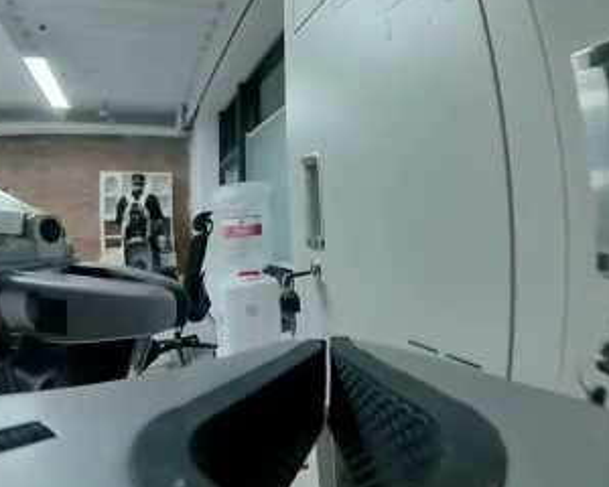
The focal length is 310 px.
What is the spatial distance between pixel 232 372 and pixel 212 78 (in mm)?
3303

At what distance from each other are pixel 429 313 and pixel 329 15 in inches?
11.88

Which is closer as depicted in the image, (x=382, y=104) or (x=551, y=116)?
(x=551, y=116)

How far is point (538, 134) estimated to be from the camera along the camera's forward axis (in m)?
0.122

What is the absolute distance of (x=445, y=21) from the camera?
0.503 feet

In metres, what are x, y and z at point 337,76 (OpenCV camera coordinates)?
(0.031, -0.162, 0.269)

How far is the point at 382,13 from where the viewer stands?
200mm

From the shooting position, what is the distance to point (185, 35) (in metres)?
2.344

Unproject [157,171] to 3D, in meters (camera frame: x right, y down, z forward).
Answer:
(-2.122, -0.973, 4.129)

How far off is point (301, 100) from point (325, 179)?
11.3 centimetres

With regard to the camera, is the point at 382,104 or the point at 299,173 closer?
the point at 382,104

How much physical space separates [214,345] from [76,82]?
10.801 feet

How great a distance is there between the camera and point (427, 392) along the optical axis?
0.071 metres

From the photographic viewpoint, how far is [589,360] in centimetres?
11.4

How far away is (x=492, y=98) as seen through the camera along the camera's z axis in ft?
0.460

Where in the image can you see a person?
[139,212]

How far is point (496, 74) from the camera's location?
134mm

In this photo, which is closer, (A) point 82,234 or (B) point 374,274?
(B) point 374,274
